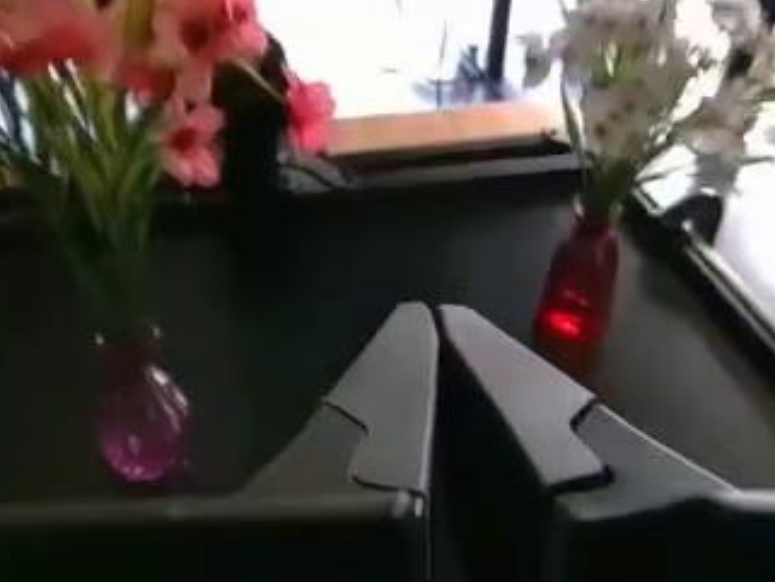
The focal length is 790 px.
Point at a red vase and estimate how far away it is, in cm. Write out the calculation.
Position in the image: (585, 264)
Endpoints: (544, 283), (611, 303)
Size in the image = √((611 - 544)² + (303 - 283)²) = 70 px
Physical size ≈ 5.5 cm
Distance = focal length × physical size / size in the image = 790 × 5.5 / 70 = 62.1 cm
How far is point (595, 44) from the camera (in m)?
0.46
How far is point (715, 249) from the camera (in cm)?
77.0
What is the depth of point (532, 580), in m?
0.07
